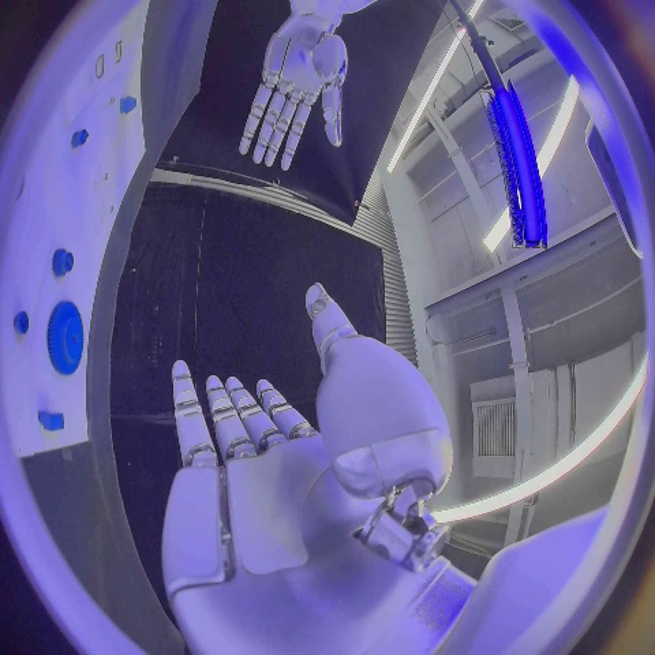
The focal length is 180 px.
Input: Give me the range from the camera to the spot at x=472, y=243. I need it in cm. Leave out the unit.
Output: 188
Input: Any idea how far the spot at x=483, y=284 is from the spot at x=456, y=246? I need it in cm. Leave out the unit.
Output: 107
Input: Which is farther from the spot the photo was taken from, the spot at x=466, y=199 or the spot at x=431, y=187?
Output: spot at x=431, y=187
